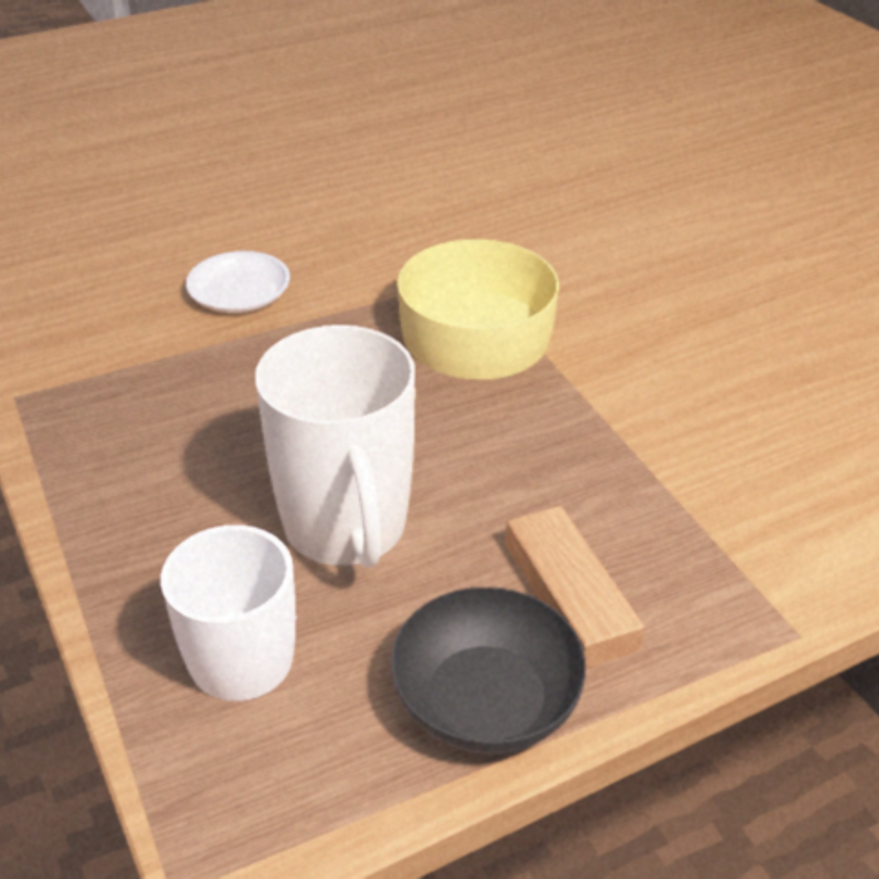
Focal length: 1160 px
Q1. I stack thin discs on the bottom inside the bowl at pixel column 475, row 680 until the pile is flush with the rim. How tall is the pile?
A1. 2.8 centimeters

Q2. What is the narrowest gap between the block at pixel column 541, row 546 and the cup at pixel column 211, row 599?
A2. 14.3 centimeters

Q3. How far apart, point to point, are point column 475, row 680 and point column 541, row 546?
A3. 9.6 centimeters

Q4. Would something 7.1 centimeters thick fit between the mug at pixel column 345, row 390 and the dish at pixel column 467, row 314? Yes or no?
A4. yes

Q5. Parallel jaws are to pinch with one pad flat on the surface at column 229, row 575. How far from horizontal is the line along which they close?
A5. 3°

